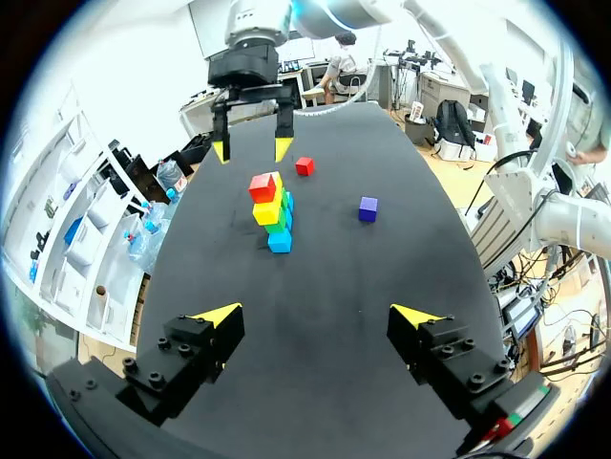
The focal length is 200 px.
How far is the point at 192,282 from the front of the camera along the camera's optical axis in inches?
12.91

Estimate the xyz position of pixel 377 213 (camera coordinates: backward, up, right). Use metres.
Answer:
(-0.360, 0.037, 0.117)

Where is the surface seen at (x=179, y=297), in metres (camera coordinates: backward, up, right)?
(-0.311, -0.124, -0.260)

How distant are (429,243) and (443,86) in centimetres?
185.6

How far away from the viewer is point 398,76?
6.097 ft

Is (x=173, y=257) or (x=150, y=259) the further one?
(x=150, y=259)

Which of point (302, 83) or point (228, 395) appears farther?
point (302, 83)

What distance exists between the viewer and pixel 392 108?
232.8cm

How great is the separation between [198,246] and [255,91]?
321 millimetres

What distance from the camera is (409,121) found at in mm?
1590

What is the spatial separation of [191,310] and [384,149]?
57.6 cm

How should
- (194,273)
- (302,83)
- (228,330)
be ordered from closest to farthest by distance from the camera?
1. (228,330)
2. (194,273)
3. (302,83)

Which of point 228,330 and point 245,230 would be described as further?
point 245,230

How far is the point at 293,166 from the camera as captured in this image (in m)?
0.482

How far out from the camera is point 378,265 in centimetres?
30.1

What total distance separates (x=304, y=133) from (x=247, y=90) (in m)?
0.395

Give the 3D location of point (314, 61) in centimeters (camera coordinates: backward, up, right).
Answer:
(-195.6, 229.3, -0.1)

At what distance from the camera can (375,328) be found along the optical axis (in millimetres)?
246

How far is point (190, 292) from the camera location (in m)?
0.317

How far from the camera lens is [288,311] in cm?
28.0

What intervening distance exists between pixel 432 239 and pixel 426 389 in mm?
247

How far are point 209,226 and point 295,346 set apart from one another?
1.031 ft

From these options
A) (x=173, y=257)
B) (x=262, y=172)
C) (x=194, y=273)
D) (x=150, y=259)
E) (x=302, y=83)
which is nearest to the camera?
(x=194, y=273)
